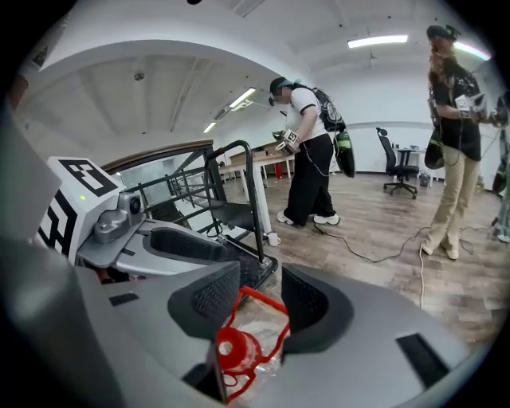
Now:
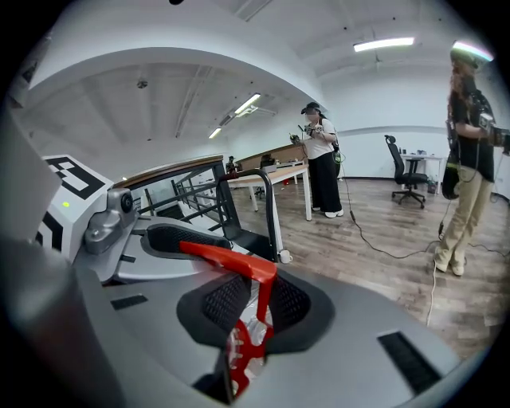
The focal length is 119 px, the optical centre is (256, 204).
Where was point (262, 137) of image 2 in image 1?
[257, 131]
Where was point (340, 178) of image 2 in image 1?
[333, 172]
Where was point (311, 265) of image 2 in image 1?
[299, 247]
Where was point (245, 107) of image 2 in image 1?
[239, 101]
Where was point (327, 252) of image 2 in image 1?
[316, 235]
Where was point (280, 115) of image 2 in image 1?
[275, 109]
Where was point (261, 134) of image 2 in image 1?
[256, 128]
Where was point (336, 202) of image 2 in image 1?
[327, 191]
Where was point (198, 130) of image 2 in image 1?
[193, 124]
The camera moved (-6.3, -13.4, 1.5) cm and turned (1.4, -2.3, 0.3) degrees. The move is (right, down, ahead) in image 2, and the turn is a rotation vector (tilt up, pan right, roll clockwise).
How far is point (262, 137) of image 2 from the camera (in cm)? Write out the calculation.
Same point in image 1: (257, 131)
Lens distortion: too large to triangulate
Depth ≈ 503.5 cm
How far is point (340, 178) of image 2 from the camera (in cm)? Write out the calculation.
Same point in image 1: (333, 172)
Lens distortion: too large to triangulate
Depth ≈ 337.5 cm
